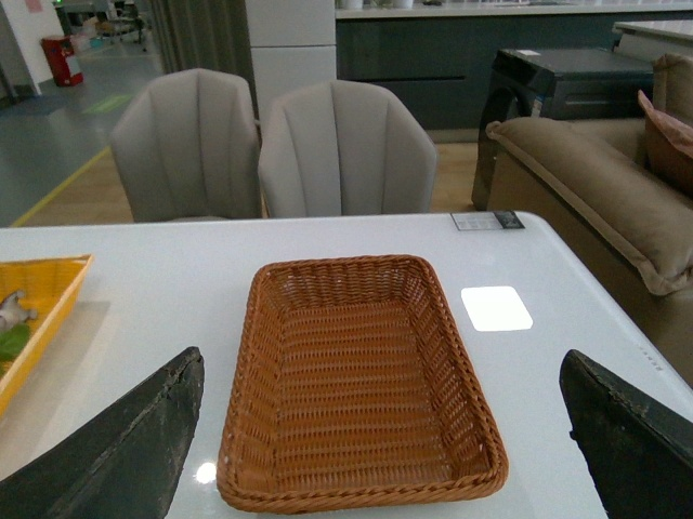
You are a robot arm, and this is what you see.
Q: Find the depth of the surface at (557, 159). Use inches. A rough figure will do.
A: 51 inches
Q: Estimate the distance between the camera and the surface at (550, 149). Use inches. A rough figure will do.
A: 53 inches
Q: I want to know how far the surface at (348, 450) is from the camera. Use inches. A rough figure will do.
A: 17 inches
Q: Range to the surface at (11, 325)? Use inches. A rough figure will do.
A: 22 inches
Q: Report the depth value at the surface at (135, 158). Use inches. A rough figure will do.
A: 53 inches
Q: Straight-line distance, the surface at (363, 497) to the surface at (550, 149)? Use inches. A rough figure will do.
A: 51 inches
Q: What distance separates the surface at (363, 497) from the camera? Use inches. A rough figure will do.
A: 13 inches
